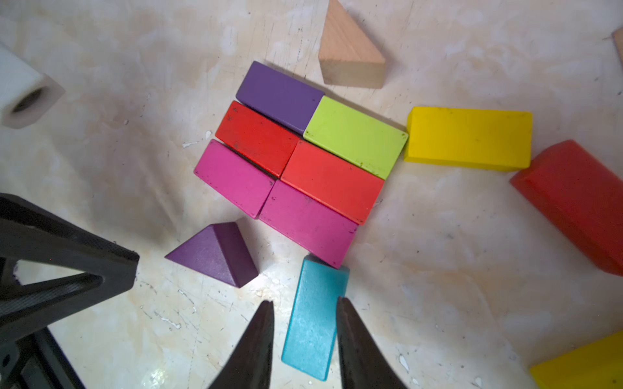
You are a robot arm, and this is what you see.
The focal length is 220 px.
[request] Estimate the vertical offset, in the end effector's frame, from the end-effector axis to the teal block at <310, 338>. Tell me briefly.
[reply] You'd move 49 millimeters down.
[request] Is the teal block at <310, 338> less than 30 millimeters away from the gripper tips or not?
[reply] nope
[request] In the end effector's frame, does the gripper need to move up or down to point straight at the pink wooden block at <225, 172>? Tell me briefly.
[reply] It's up in the gripper's frame.
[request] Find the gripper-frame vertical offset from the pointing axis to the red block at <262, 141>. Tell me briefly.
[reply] 46 millimeters up in the tool frame.
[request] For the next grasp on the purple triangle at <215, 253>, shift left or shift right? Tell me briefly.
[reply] Left, no doubt.
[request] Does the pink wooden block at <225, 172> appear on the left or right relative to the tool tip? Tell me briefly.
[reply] From what I can see, left.
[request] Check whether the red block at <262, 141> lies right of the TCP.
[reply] nope
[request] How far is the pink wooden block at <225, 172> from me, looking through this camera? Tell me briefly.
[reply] Approximately 159 millimeters.
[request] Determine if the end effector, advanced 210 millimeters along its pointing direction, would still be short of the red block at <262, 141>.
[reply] nope
